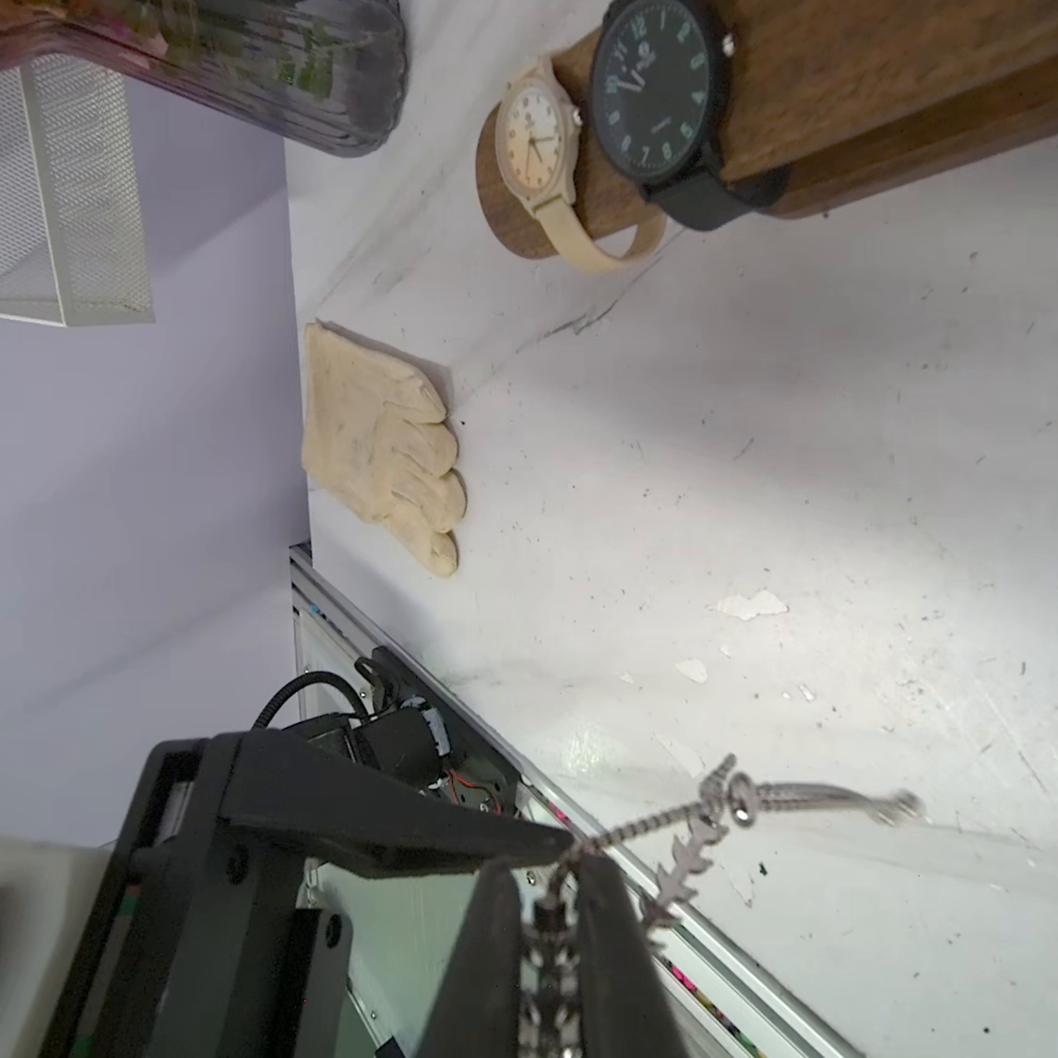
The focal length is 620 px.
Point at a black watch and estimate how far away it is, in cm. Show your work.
Position in the image: (661, 55)
Endpoints: (599, 142), (727, 88)
Span in the image = sqrt((727 - 599)**2 + (142 - 88)**2) = 139 px
Real span ~ 3.7 cm
Distance from the camera = focal length * real span / span in the image = 620 * 3.7 / 139 = 16.5 cm
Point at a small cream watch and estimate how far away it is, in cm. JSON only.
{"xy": [539, 117], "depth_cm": 19.2}
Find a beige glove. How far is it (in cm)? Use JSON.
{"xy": [379, 444], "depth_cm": 48.1}
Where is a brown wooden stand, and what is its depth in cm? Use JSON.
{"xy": [877, 89], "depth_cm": 13.7}
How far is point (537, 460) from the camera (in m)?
0.363
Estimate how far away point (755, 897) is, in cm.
29.9
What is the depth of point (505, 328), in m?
0.363
